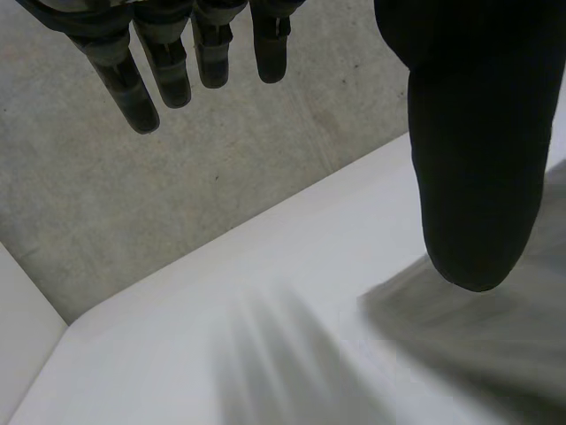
Tell me the distance from the viewpoint to the spot at (77,404).
(A) 0.352 meters
(B) 0.169 meters
A
Tell me the distance from the viewpoint to the spot at (306,105).
(A) 0.671 meters
(B) 1.081 meters
(C) 0.416 meters
A
Tell me the distance from the viewpoint to the spot at (74,74).
(A) 0.554 meters
(B) 1.013 meters
A
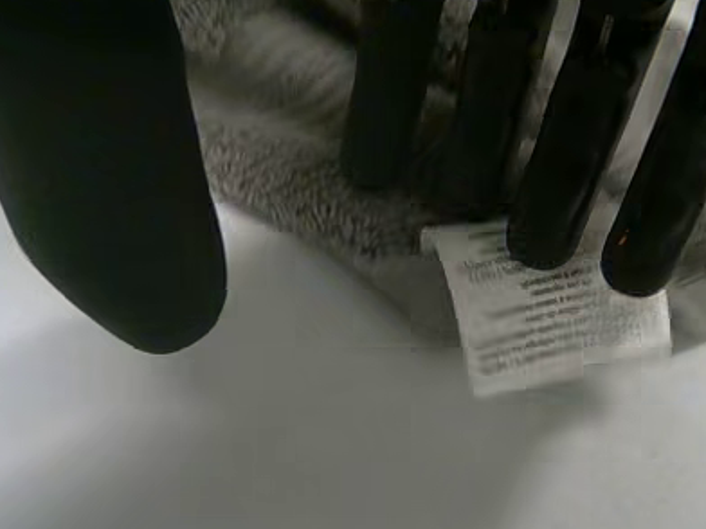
Tell me the distance from the viewpoint to the spot at (643,452).
(A) 0.099 meters
(B) 0.163 meters
B
Tell me the distance from the viewpoint to the spot at (488,495).
(A) 0.276 meters
(B) 0.139 meters
(C) 0.196 meters
B
Tell me the distance from the viewpoint to the spot at (588,432).
(A) 0.161 meters
(B) 0.339 meters
(C) 0.714 meters
A
